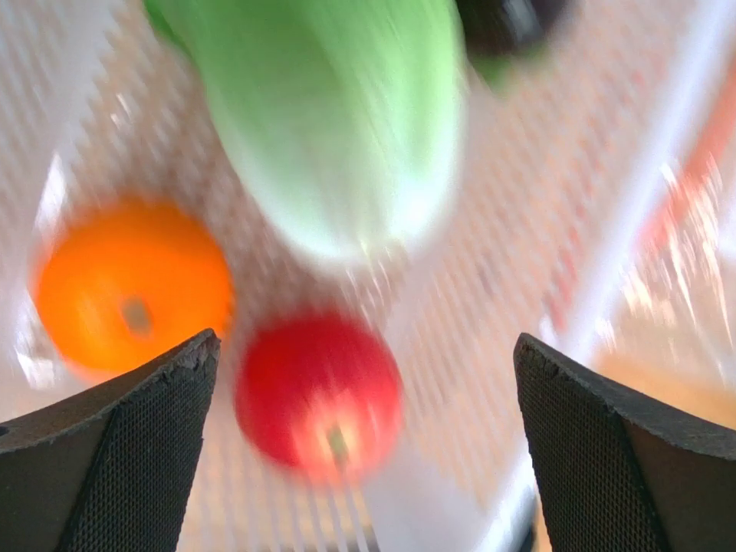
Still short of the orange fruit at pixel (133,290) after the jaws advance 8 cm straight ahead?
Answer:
no
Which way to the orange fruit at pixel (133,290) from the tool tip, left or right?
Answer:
left
